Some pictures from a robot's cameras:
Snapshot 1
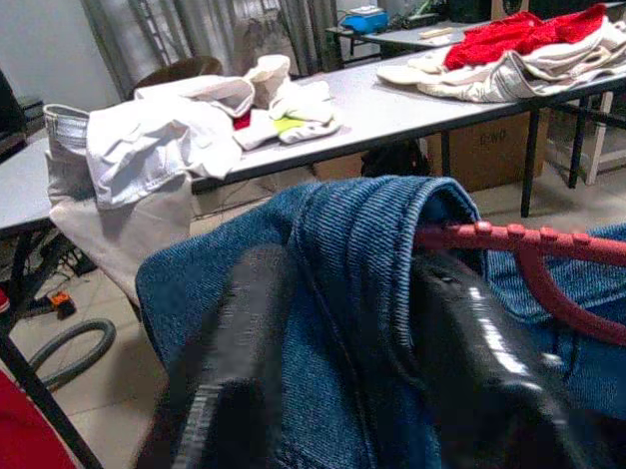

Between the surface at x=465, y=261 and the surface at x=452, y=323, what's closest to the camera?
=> surface at x=452, y=323
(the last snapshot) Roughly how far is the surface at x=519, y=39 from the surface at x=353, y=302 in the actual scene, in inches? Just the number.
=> 36.8
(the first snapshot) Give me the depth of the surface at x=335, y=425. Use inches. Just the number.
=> 3.8
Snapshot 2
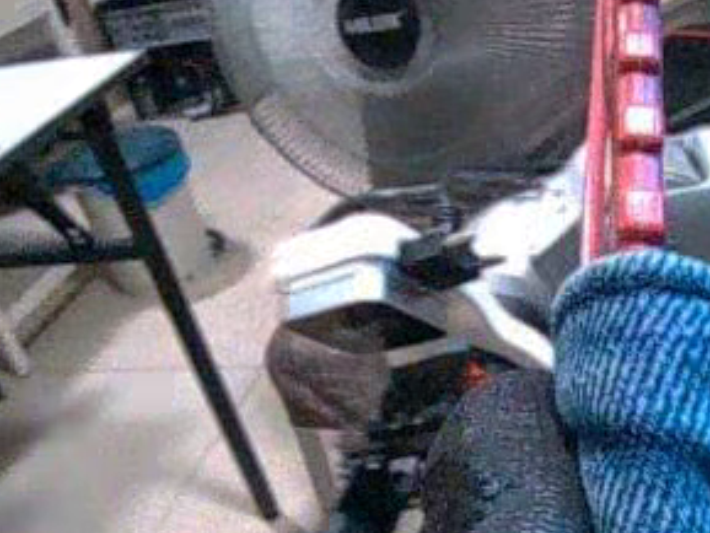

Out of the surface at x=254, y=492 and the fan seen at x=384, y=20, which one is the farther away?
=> surface at x=254, y=492
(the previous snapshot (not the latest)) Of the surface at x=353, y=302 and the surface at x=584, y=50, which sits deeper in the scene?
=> surface at x=584, y=50
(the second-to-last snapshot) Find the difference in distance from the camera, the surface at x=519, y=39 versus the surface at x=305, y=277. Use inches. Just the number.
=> 28.3
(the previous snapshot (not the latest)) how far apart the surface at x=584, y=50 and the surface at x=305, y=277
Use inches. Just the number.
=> 35.7
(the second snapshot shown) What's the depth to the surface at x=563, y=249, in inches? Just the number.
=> 12.7
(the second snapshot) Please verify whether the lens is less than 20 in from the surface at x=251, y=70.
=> No
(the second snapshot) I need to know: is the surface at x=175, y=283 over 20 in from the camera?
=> Yes
